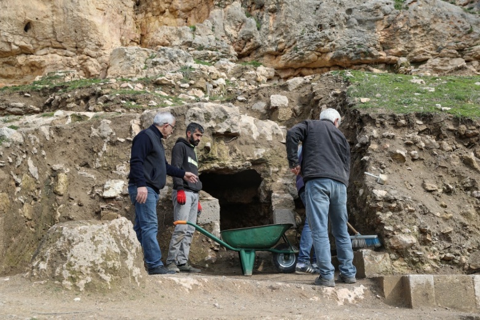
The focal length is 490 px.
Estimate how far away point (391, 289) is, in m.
4.668
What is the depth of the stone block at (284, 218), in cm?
687.9
